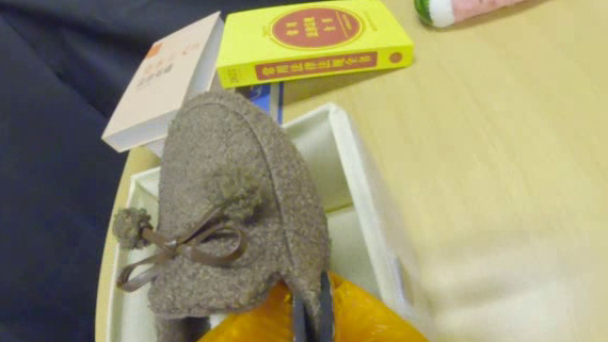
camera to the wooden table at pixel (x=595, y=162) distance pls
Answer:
around 26.8 cm
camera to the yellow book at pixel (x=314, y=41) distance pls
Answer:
around 43.0 cm
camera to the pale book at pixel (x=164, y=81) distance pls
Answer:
around 47.4 cm
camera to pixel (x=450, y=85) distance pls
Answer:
around 40.7 cm
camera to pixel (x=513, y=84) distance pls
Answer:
around 36.3 cm
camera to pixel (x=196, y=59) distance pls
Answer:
around 47.2 cm
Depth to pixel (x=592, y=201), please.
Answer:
around 25.3 cm
